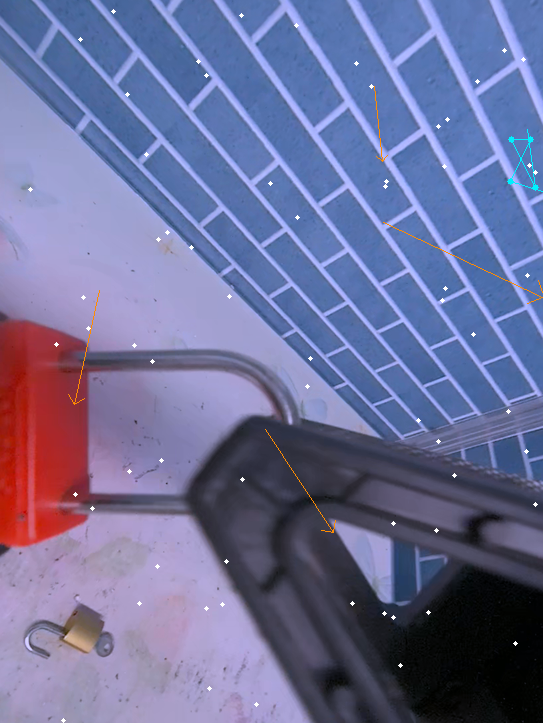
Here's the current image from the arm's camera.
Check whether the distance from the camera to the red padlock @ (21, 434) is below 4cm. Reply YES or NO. NO
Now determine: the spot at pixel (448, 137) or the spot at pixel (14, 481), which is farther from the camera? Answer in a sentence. The spot at pixel (448, 137), it's more distant.
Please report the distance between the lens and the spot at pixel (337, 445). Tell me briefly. About 5.5cm from the camera.
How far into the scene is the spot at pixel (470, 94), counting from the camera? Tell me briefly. Roughly 46.8cm from the viewpoint.
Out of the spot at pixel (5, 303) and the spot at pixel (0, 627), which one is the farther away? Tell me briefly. The spot at pixel (5, 303), by depth.
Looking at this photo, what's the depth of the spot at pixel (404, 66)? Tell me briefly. Around 46.0cm.
